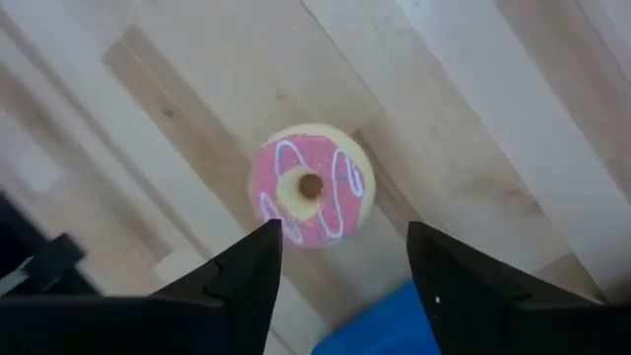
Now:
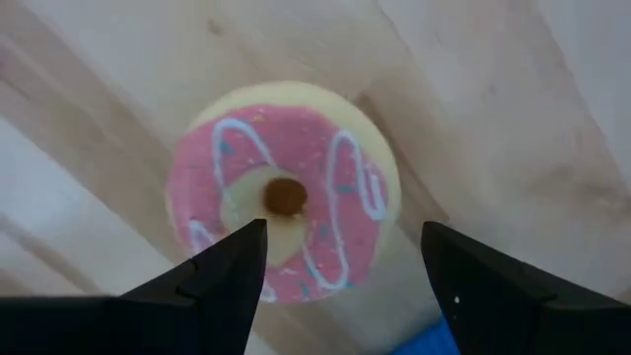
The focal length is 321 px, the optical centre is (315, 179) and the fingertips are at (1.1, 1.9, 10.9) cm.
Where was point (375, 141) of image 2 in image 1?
[357, 155]
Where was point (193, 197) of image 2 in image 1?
[263, 179]
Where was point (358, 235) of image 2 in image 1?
[349, 205]
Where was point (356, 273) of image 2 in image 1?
[348, 228]
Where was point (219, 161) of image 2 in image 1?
[277, 161]
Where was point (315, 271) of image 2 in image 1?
[325, 226]
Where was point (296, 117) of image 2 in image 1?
[317, 141]
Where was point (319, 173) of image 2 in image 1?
[328, 169]
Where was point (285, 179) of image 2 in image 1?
[310, 173]
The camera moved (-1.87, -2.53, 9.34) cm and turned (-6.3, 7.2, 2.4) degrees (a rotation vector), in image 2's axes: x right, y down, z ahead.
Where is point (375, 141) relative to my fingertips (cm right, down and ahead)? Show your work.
Match in image 1: (357, 155)
Lens distortion: small
Without the rotation = (357, 155) rotated by (6.3, -7.2, -2.4) degrees = (315, 118)
Parallax in x = 315 - 375 = -60 px
Pixels from centre = 315 - 315 = 0 px
Depth = (focal length × move right - pixels from centre × move ahead) / parallax = (321 × (-1.87) - 0 × 9.34) / (-60) = (-600.27 - 0) / (-60) = -600.27 / (-60) = 10.0 cm
Right of the camera = (x - centre x) × depth / focal length = (375 - 315) × 10.0 / 321 = 1.9 cm
Down from the camera = (y - centre y) × depth / focal length = (141 - 179) × 10.0 / 321 = -1.2 cm
From the fingertips = (right, down, depth) - fingertips = (1.9, -1.2, 10.0) - (1.1, 1.9, 10.9) = (0.8, -3.1, -0.9) cm
Is that point where the fingertips would close? no
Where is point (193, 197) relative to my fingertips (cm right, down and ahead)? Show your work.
Match in image 1: (263, 179)
Lens distortion: small
Without the rotation = (263, 179) rotated by (6.3, -7.2, -2.4) degrees = (219, 146)
Parallax in y = 146 - 197 = -51 px
Pixels from centre = 146 - 179 = -33 px
Depth = (focal length × move down - pixels from centre × move ahead) / parallax = (321 × (-2.53) - (-33) × 9.34) / (-51) = (-812.13 - (-308.22)) / (-51) = -503.91 / (-51) = 9.9 cm
Right of the camera = (x - centre x) × depth / focal length = (193 - 315) × 9.9 / 321 = -3.8 cm
Down from the camera = (y - centre y) × depth / focal length = (197 - 179) × 9.9 / 321 = 0.6 cm
From the fingertips = (right, down, depth) - fingertips = (-3.8, 0.6, 9.9) - (1.1, 1.9, 10.9) = (-4.9, -1.3, -1.0) cm
Is that point where the fingertips would close? maybe
